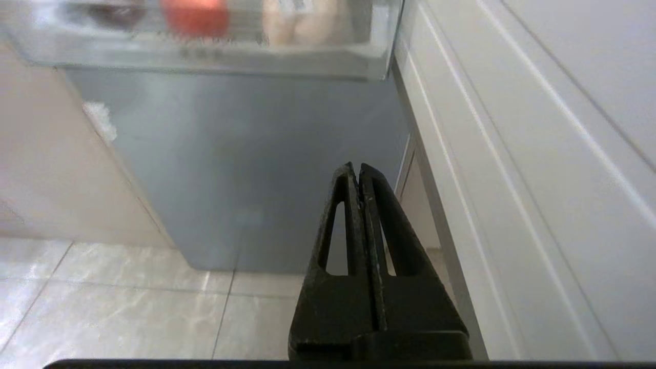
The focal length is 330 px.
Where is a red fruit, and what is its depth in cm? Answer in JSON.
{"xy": [197, 17], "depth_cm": 38.0}
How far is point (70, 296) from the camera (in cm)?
105.0
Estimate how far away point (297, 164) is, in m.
0.73
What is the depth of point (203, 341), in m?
0.98
